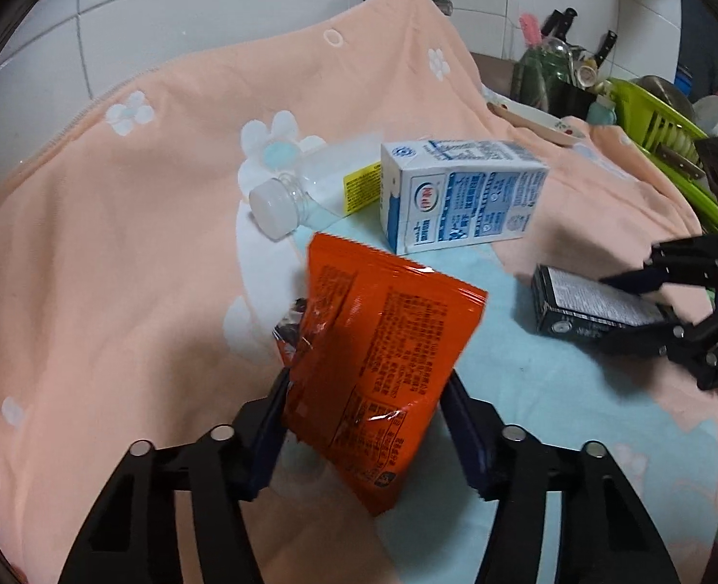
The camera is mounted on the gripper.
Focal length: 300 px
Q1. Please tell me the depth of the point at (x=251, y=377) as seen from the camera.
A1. 13.9 centimeters

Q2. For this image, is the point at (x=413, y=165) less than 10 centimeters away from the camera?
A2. No

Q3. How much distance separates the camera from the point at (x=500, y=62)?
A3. 42.8 centimeters

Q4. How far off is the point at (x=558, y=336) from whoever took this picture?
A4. 14.3 centimeters

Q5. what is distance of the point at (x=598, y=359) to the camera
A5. 13.4 centimeters

